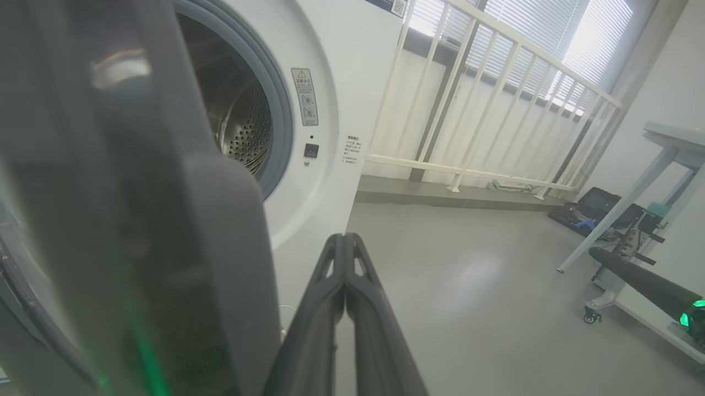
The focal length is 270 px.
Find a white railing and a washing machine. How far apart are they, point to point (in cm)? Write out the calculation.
White railing: pixel (540, 139), depth ~ 166.7 cm
Washing machine: pixel (292, 56), depth ~ 35.0 cm
Difference across the image ~ 126.5 cm
Depth difference = 166.7 - 35.0 = 131.7 cm
Straight-line distance = sqrt(difference across the image**2 + depth difference**2) = sqrt(126.5**2 + 131.7**2) = 182.6 cm
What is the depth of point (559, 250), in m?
1.400
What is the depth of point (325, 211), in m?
0.470
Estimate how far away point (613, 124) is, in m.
1.851
